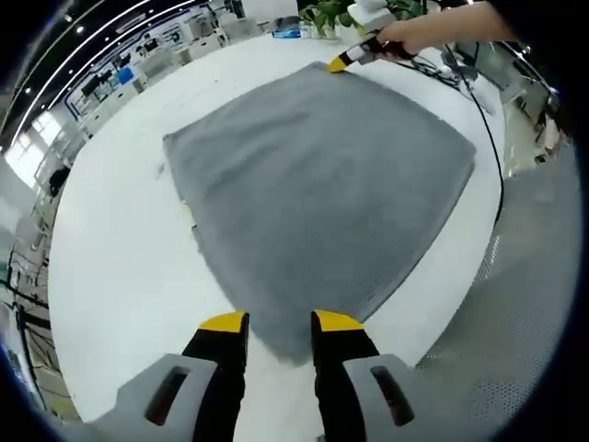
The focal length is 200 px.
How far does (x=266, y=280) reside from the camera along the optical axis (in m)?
0.155

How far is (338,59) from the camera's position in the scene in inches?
9.95

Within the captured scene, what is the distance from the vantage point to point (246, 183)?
0.661 ft

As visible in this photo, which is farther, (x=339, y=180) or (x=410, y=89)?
(x=410, y=89)

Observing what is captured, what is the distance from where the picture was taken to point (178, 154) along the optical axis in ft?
0.812

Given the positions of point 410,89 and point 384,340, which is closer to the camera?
point 384,340

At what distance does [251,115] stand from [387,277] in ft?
0.912

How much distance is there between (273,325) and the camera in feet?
0.455

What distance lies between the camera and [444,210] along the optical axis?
0.157 m

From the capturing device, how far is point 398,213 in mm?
164

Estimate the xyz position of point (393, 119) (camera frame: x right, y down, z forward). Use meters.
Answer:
(0.152, -0.153, 0.225)

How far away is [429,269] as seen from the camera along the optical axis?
0.141 m

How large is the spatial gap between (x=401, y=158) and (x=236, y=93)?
321 millimetres

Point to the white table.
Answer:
(120, 249)

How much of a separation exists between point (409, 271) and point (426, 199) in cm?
8.1

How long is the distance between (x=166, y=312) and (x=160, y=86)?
0.873m

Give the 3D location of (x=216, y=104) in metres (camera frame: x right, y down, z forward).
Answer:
(-0.138, -0.227, 0.302)

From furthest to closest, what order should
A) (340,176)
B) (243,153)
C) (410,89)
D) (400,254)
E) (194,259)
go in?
(410,89)
(243,153)
(340,176)
(194,259)
(400,254)
